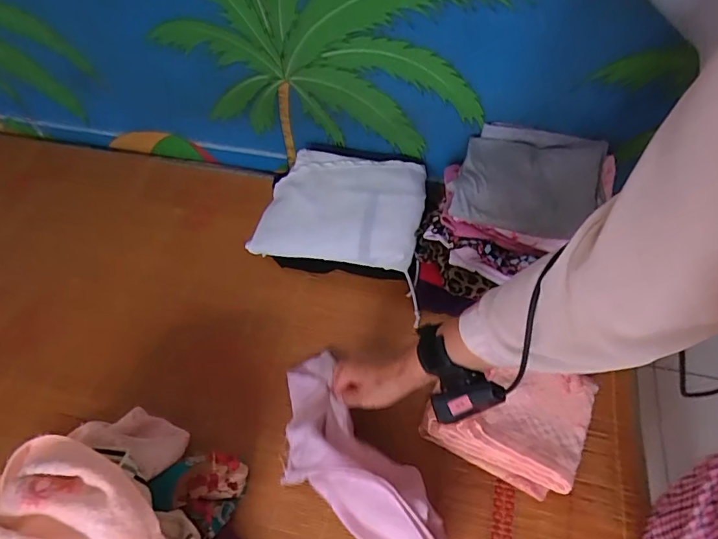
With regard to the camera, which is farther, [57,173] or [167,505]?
[57,173]

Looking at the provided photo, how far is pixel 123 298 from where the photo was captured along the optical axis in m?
0.780

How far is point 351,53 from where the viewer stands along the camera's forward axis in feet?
2.156

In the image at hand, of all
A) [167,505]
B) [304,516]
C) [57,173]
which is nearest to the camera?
[167,505]

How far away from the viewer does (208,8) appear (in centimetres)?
61.2

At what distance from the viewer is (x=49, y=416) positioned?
2.179 feet

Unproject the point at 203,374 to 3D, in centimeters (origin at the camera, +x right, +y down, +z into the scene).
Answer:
(-21.9, 14.7, 67.9)

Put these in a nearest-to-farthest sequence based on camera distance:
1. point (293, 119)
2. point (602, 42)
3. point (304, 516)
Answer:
point (304, 516) < point (602, 42) < point (293, 119)

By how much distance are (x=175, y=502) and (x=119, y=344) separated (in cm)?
29.3

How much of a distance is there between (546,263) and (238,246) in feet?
1.803

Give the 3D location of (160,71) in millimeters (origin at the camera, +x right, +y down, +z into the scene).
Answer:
(-310, -309, 753)

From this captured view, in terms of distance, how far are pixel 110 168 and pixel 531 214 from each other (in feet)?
2.501

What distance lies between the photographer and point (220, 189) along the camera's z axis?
34.56 inches

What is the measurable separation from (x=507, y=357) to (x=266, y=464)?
0.355 m

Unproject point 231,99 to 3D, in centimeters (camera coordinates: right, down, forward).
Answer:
(-20.2, -26.9, 76.3)

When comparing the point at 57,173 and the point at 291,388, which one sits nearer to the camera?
the point at 291,388

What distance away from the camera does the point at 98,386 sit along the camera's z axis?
69.0 cm

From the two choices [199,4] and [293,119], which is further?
[293,119]

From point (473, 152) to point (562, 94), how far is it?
14.1 centimetres

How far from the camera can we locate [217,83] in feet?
2.464

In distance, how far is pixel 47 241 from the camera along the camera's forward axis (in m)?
0.840

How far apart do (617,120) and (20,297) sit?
94.1 cm

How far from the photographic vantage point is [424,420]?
0.637m
